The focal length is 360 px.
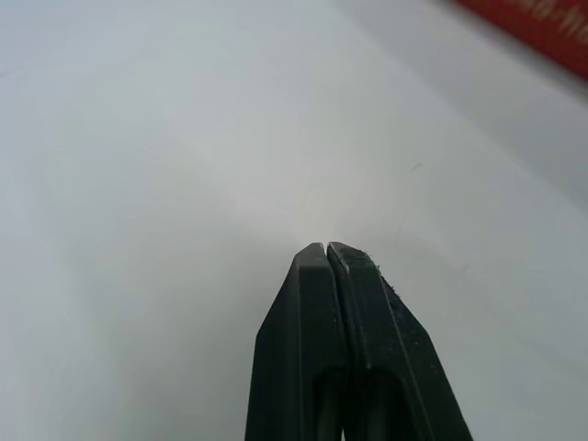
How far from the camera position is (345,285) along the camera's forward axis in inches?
2.75

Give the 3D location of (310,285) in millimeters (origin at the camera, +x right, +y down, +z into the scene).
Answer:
(3, 12, 70)

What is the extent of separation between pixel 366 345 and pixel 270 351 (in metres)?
0.02

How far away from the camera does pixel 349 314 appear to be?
64mm

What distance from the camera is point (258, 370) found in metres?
0.06

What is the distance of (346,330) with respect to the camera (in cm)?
6.3

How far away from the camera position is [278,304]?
0.07m

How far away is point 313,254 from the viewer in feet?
0.26

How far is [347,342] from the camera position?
2.41 inches

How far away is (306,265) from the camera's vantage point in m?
0.07

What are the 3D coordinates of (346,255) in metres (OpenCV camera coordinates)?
(0.011, 0.007, 0.078)

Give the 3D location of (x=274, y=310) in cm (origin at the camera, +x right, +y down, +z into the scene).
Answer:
(-0.4, 1.8, 7.1)

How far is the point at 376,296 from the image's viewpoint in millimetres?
67
